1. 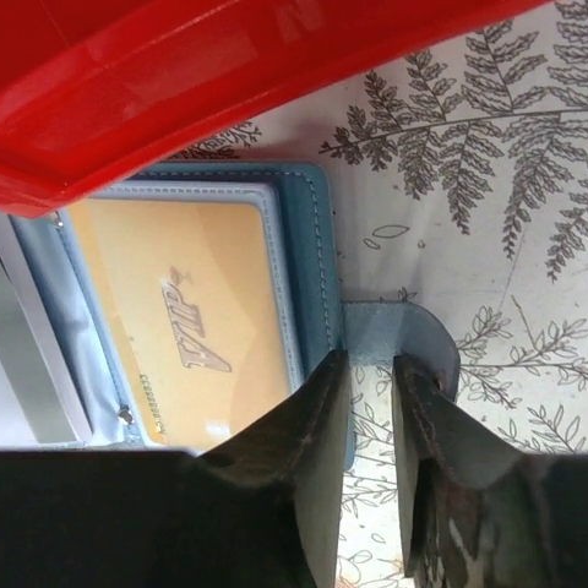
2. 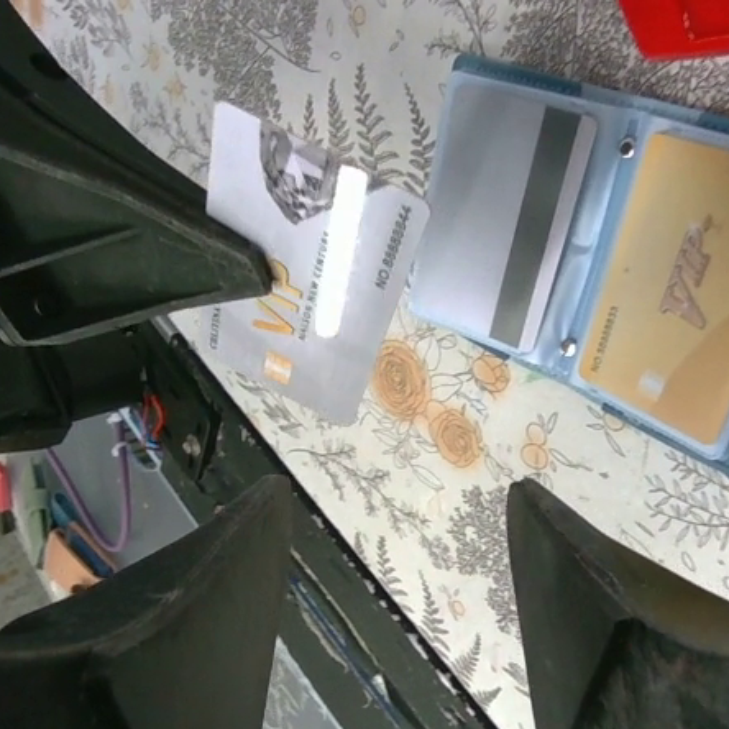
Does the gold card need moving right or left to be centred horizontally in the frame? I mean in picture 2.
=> left
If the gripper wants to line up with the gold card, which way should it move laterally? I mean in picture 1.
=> left
